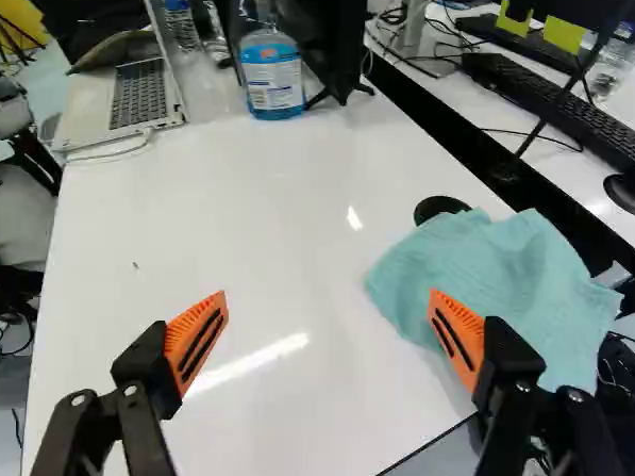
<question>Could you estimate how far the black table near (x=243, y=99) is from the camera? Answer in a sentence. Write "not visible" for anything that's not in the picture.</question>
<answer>not visible</answer>
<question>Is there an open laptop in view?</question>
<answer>Yes.</answer>
